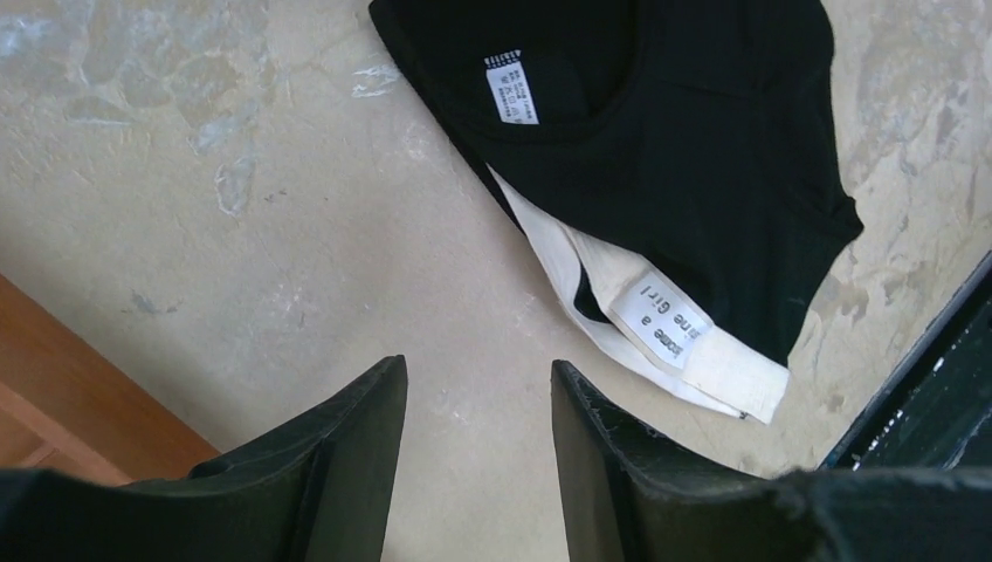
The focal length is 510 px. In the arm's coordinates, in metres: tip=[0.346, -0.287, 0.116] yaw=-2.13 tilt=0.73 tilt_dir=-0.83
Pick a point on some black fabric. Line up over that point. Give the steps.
Black fabric: at (676, 157)
Where the gripper would land: (438, 305)
Error right in the image ≈ 0.117 m
Error up in the image ≈ 0.073 m
Image right, in the arm's axes = (cos(yaw), sin(yaw)) = (cos(-2.13), sin(-2.13)) = (-0.531, -0.848)
Image up, in the arm's axes = (-sin(yaw), cos(yaw)) = (0.848, -0.531)
Move = error right × image right + error up × image up = 0.117 × (-0.531, -0.848) + 0.073 × (0.848, -0.531) = (0.000, -0.138) m
Goal = tip + move = (0.346, -0.287) + (0.000, -0.138) = (0.346, -0.425) m
Distance to move = √(0.000² + (-0.138)²) = 0.138 m
Lined up before moving (within 0.02 m)? 0.138 ≥ 0.02, so no
